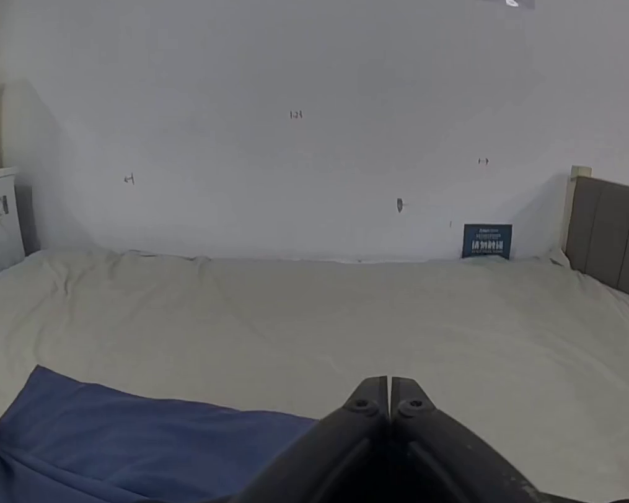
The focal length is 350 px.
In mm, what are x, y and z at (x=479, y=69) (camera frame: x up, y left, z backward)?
(591, -507, -937)

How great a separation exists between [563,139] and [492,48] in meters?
0.41

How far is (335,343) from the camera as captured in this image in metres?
0.66

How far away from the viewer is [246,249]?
1.21 m

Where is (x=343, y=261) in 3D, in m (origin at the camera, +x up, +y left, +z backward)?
(-0.034, -0.095, -1.180)

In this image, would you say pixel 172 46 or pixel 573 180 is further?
pixel 172 46

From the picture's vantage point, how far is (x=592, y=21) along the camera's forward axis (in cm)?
79.4

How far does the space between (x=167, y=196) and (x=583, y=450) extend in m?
1.32

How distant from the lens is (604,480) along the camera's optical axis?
0.27 m

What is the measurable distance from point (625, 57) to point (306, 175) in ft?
4.23

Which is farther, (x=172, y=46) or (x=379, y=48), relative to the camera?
(x=172, y=46)

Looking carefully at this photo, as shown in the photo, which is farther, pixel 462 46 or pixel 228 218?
pixel 228 218

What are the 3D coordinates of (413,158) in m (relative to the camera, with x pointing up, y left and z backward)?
(0.295, -0.307, -1.056)

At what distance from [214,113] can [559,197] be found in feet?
4.04

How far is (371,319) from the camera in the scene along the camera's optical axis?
2.421 feet

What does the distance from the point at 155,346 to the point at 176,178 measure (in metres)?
0.70

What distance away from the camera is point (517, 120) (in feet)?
3.16

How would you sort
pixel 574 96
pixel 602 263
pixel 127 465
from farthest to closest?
pixel 574 96 → pixel 602 263 → pixel 127 465

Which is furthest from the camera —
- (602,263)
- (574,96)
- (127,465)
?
(574,96)

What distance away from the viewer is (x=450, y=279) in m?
0.92

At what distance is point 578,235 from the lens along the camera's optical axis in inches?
34.61

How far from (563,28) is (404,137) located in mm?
721

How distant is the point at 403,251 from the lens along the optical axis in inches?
45.18
